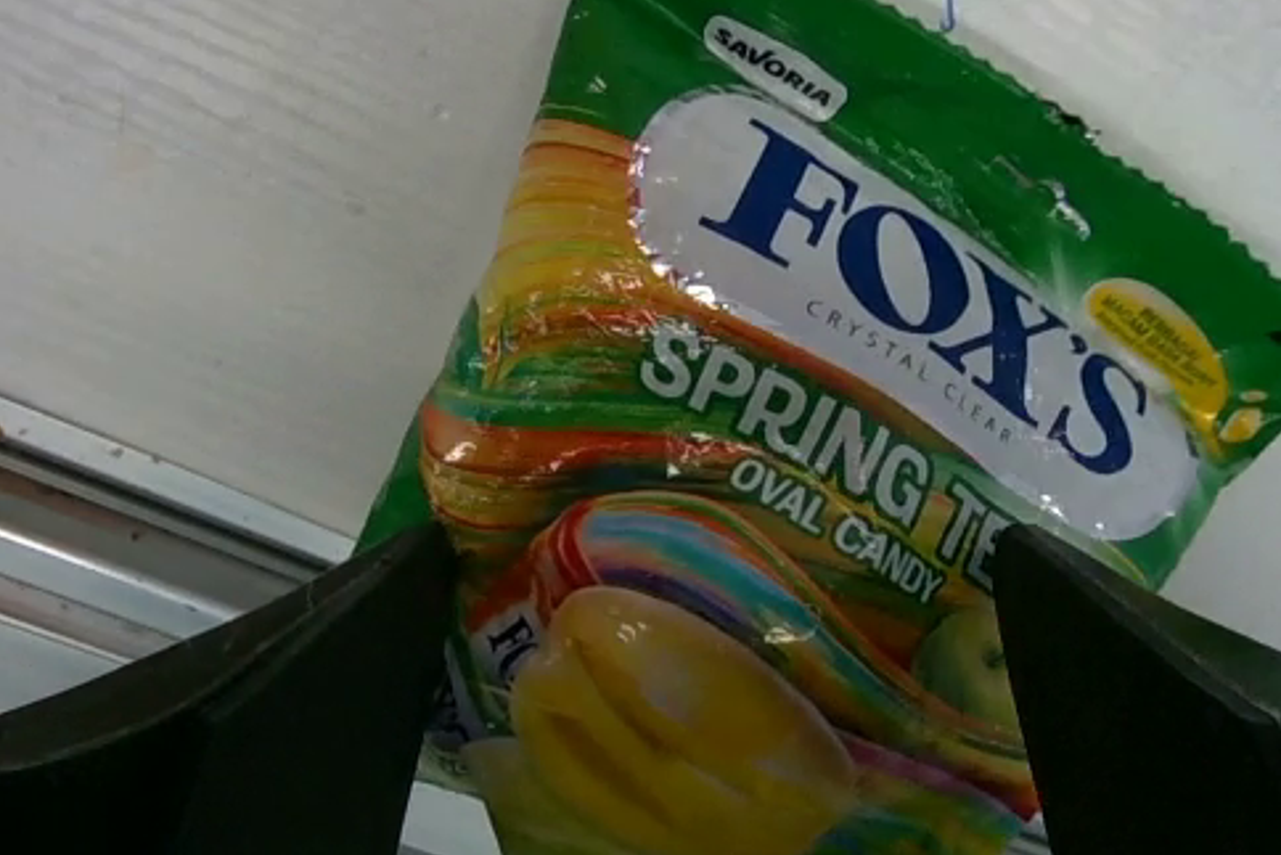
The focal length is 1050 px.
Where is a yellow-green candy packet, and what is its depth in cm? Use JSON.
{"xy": [842, 488], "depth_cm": 13.5}
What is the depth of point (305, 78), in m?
0.16
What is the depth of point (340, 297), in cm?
17.2
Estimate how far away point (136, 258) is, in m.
0.17
